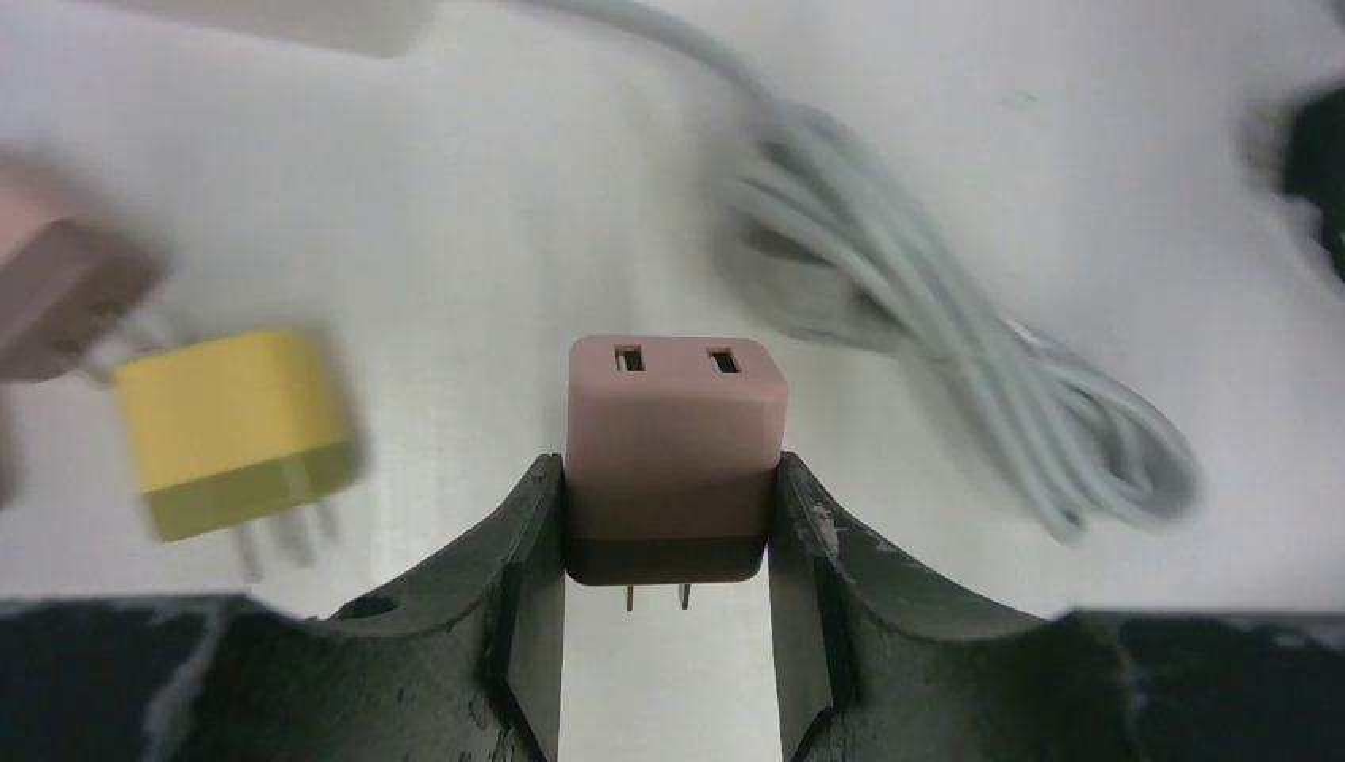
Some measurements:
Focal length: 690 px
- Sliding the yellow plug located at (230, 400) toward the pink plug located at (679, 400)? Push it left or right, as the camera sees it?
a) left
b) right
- b)
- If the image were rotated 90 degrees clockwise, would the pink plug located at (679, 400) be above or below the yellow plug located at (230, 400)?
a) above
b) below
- b)
